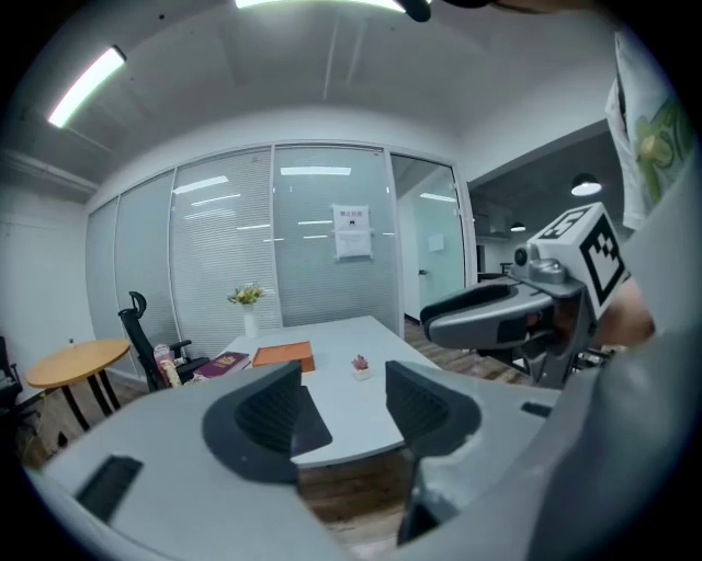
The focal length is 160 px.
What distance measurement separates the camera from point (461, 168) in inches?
65.70

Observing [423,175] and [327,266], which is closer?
[327,266]

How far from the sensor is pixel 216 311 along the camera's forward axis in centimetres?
122.5

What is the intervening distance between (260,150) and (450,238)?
238.2 cm

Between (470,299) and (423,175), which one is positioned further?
(423,175)

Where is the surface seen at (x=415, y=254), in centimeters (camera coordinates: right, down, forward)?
(113.2, -44.4, 272.1)

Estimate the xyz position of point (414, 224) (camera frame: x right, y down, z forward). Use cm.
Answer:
(110.2, -96.4, 263.6)

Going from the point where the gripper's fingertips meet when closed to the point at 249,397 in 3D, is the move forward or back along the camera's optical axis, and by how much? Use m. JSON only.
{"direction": "back", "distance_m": 0.061}

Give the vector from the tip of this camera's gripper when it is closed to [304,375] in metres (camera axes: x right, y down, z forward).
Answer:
(-0.186, 0.323, 0.481)

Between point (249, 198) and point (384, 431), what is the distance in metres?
1.719

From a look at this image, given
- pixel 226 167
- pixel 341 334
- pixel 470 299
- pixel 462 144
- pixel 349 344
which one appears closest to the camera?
pixel 470 299

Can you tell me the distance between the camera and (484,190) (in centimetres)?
178.4

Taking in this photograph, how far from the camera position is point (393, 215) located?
1.507m

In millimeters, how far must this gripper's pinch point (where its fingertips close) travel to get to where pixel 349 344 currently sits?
786

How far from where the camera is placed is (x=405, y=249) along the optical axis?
8.837 feet

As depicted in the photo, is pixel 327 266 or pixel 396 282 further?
pixel 396 282

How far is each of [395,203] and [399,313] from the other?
3.571 feet

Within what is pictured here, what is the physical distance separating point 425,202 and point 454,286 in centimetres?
135.2

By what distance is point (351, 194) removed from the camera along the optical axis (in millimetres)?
1418

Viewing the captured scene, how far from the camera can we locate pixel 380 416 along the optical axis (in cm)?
36.9

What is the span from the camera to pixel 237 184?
1202 mm

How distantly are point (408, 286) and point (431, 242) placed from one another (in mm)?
927

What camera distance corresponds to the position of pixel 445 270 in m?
2.065

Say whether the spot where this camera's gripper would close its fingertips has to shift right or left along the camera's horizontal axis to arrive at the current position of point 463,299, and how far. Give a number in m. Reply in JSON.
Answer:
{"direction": "right", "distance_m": 0.114}

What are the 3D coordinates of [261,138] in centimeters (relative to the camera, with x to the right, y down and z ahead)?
(-85.0, -138.0, 119.8)

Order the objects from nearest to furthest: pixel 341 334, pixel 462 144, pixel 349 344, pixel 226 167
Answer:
pixel 349 344 < pixel 341 334 < pixel 226 167 < pixel 462 144

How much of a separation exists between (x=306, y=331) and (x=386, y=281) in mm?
854
